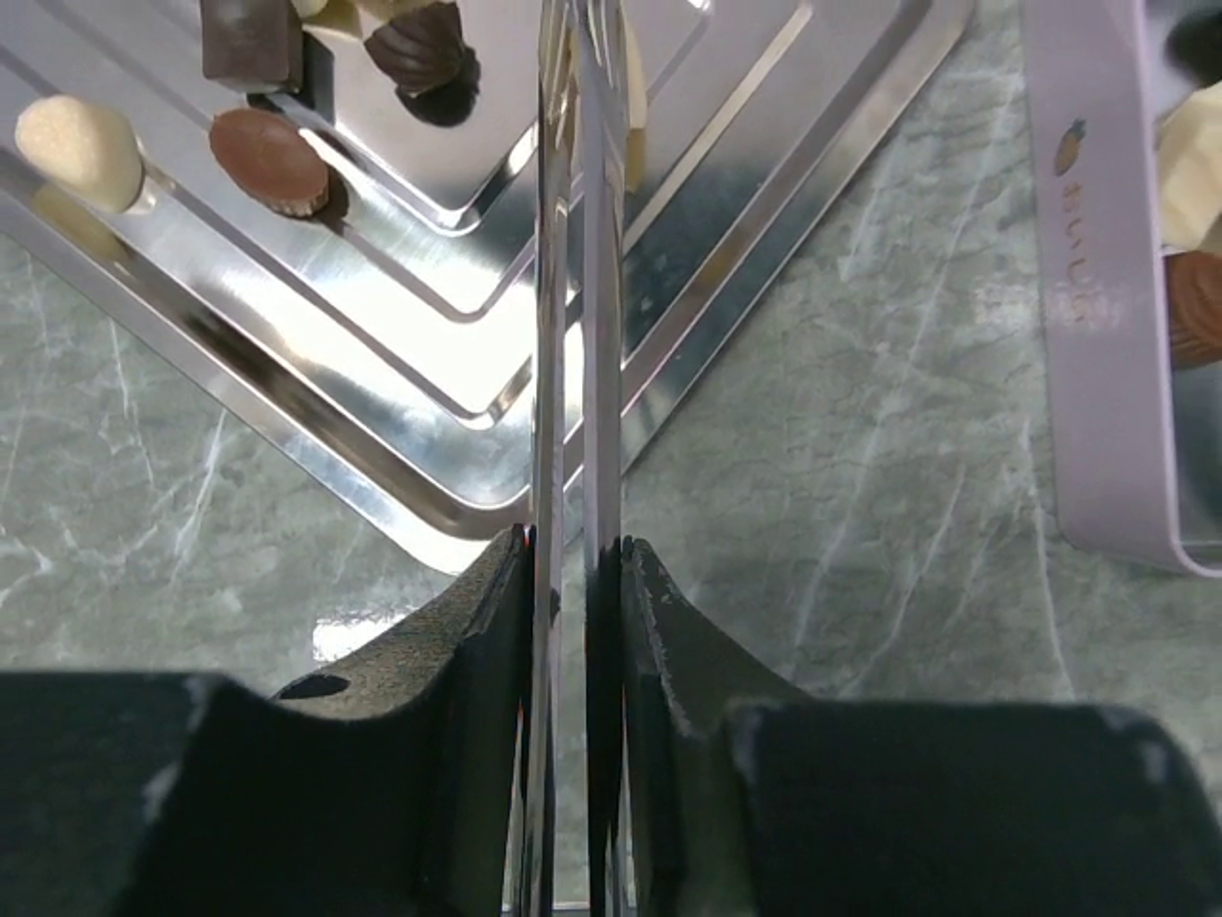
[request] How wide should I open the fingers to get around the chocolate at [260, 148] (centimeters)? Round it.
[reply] 2 cm
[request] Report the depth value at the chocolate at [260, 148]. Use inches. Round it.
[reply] 9 in
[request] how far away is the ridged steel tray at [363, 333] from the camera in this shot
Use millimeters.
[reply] 240 mm
